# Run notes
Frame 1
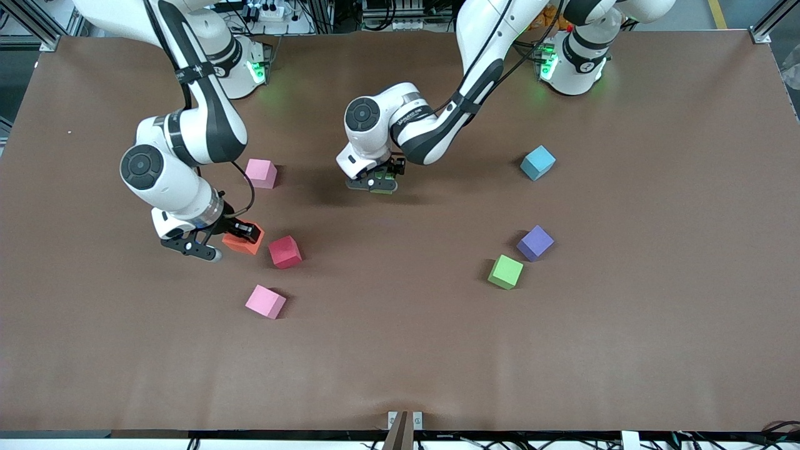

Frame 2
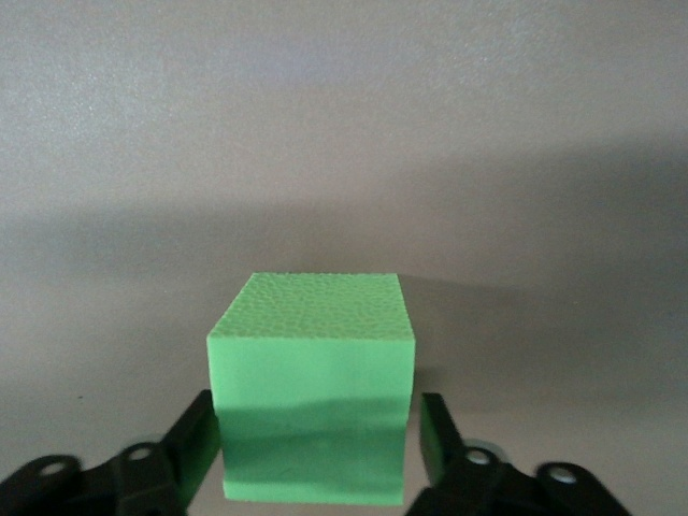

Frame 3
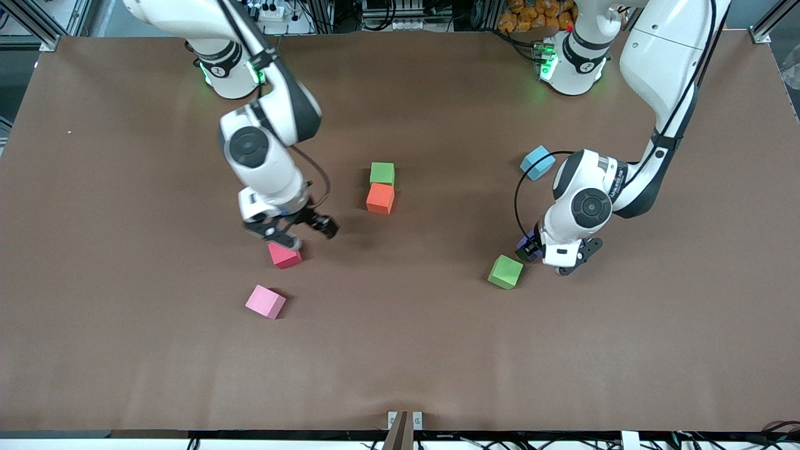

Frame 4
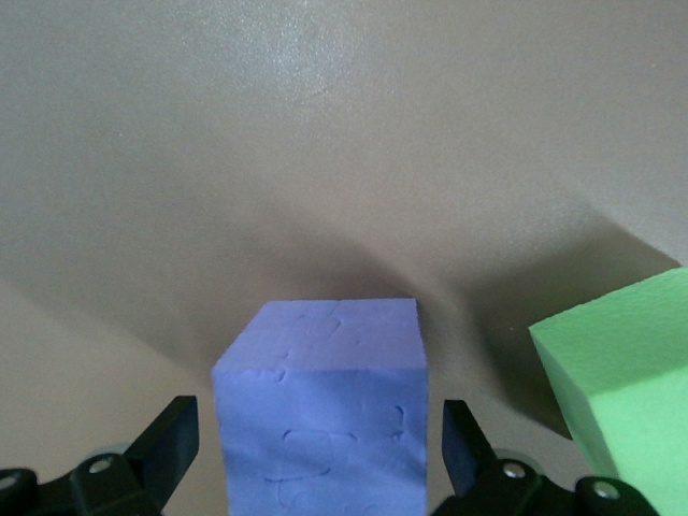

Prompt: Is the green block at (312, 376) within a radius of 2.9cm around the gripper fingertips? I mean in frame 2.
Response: no

